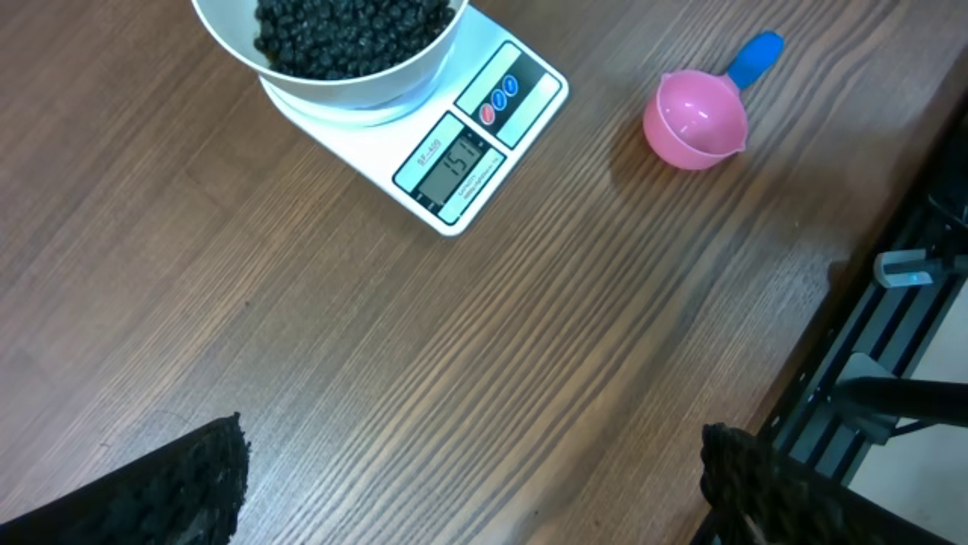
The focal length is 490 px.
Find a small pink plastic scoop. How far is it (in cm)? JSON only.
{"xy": [693, 121], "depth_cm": 37.4}
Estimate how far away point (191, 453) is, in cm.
7.8
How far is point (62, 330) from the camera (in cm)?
33.9
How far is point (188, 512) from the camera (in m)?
0.079
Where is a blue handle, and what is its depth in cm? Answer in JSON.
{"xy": [761, 52], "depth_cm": 36.7}
